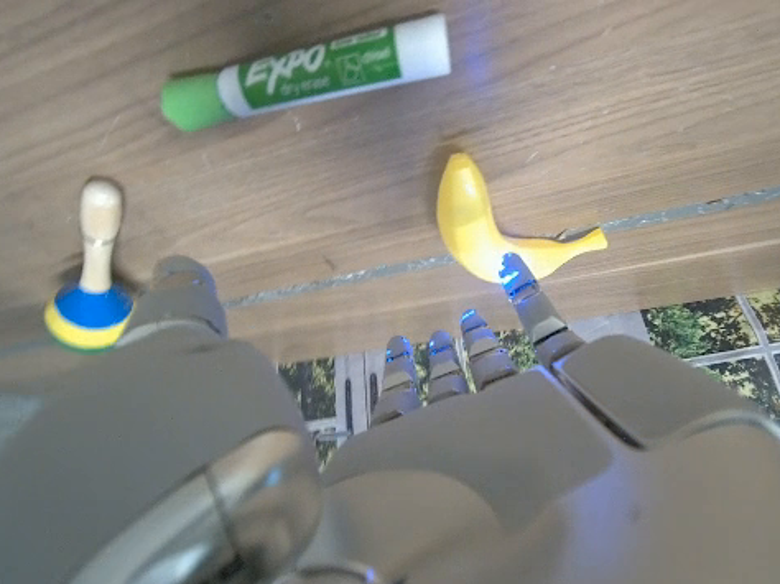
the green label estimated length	6.4 centimetres
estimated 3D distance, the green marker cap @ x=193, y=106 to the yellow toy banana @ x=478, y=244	16.3 centimetres
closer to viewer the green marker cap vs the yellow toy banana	the green marker cap
